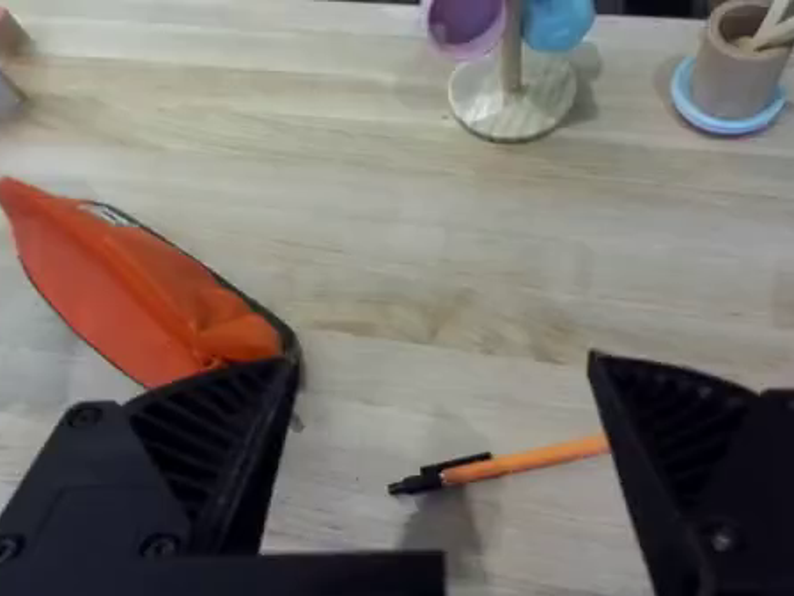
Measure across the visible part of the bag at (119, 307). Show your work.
True span ≈ 8.5 cm
Endpoints: (92, 347), (167, 241)
Apparent span = sqrt((167 - 92)^2 + (347 - 241)^2) = 130 px
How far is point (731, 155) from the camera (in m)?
0.468
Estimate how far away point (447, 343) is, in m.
0.430
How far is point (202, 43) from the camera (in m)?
0.575
